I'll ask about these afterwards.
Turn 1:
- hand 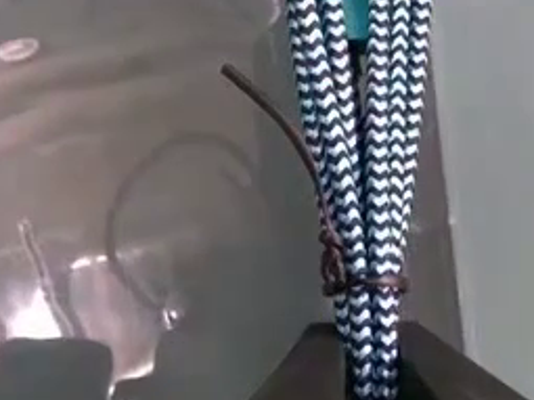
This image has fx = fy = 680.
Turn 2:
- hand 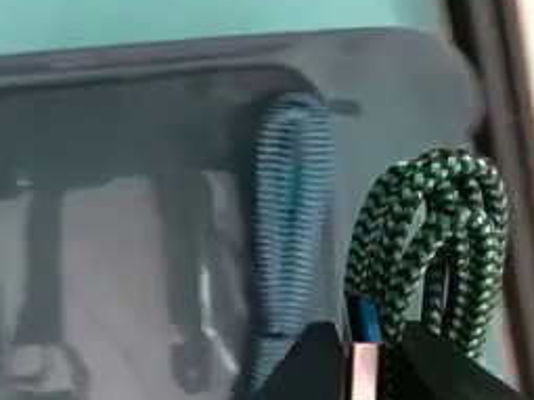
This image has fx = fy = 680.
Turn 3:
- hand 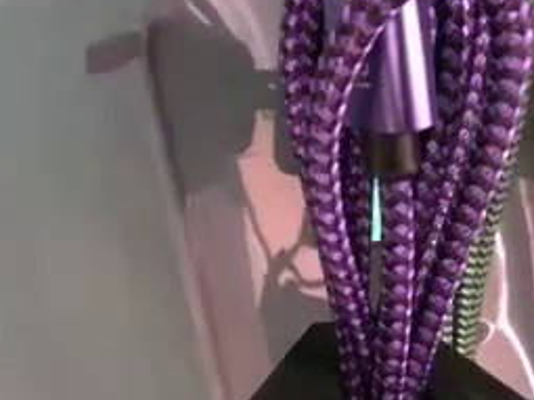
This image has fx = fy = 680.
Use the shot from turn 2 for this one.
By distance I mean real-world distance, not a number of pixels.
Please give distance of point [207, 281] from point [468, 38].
Approximately 12.6 cm.
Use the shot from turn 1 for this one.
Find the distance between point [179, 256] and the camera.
Approximately 14.6 cm.
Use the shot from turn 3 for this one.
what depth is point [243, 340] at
Approximately 15.8 cm.
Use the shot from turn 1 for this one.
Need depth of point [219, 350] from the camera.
Approximately 14.3 cm.
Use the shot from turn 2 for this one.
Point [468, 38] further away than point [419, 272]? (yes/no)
Yes.
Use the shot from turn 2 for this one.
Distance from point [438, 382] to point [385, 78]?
Approximately 17.5 cm.
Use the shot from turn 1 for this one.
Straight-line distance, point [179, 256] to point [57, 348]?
Approximately 3.1 cm.
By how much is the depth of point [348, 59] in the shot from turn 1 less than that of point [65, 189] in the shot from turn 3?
5.4 cm.
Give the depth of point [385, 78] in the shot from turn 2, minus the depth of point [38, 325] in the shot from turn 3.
7.6 cm.
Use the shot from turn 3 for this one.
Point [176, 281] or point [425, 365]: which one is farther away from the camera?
Point [176, 281].
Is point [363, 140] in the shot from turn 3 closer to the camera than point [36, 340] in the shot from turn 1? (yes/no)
Yes.
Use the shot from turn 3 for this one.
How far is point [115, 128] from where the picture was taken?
Approximately 14.5 cm.
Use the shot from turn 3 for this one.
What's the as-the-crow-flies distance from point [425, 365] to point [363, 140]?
Approximately 2.9 cm.
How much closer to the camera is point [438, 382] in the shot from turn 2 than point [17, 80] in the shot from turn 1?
7.2 cm.
